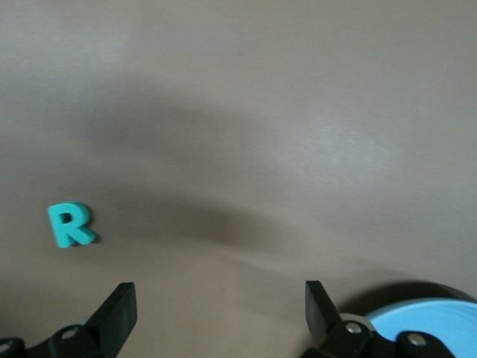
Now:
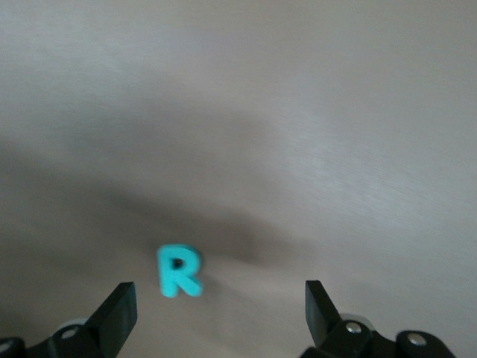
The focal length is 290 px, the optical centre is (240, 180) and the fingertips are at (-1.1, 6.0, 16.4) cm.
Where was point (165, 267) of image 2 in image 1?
[56, 221]
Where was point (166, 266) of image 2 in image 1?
[57, 220]
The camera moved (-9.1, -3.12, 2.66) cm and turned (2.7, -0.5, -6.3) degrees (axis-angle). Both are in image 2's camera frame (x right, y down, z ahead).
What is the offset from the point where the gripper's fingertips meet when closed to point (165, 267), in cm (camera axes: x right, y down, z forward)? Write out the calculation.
In image 1: (56, 221)
Lens distortion: small
With the camera's turn undone = (56, 221) rotated by (-2.7, 0.5, 6.3) degrees = (54, 214)
Shift in x = 54 - 165 = -111 px
Pixels from centre = 54 - 240 = -186 px
Depth = (focal length * move right - pixels from centre * move ahead) / shift = (290 * (-9.1) - (-186) * 2.66) / (-111) = (-2639 - (-494.76)) / (-111) = -2144.24 / (-111) = 19.3 cm
Right of the camera = (x - centre x) * depth / focal length = (165 - 240) * 19.3 / 290 = -5.0 cm
Down from the camera = (y - centre y) * depth / focal length = (267 - 180) * 19.3 / 290 = 5.8 cm
From the fingertips = (right, down, depth) - fingertips = (-5.0, 5.8, 19.3) - (-1.1, 6.0, 16.4) = (-3.9, -0.2, 2.9) cm
Between the fingers? no
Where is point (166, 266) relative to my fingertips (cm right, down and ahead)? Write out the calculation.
In image 1: (57, 220)
Lens distortion: small
With the camera's turn undone = (57, 220) rotated by (-2.7, 0.5, 6.3) degrees = (55, 213)
Shift in x = 55 - 166 = -111 px
Pixels from centre = 55 - 240 = -185 px
Depth = (focal length * move right - pixels from centre * move ahead) / shift = (290 * (-9.1) - (-185) * 2.66) / (-111) = (-2639 - (-492.1)) / (-111) = -2146.9 / (-111) = 19.3 cm
Right of the camera = (x - centre x) * depth / focal length = (166 - 240) * 19.3 / 290 = -4.9 cm
Down from the camera = (y - centre y) * depth / focal length = (266 - 180) * 19.3 / 290 = 5.7 cm
From the fingertips = (right, down, depth) - fingertips = (-4.9, 5.7, 19.3) - (-1.1, 6.0, 16.4) = (-3.8, -0.3, 2.9) cm
Between the fingers? no
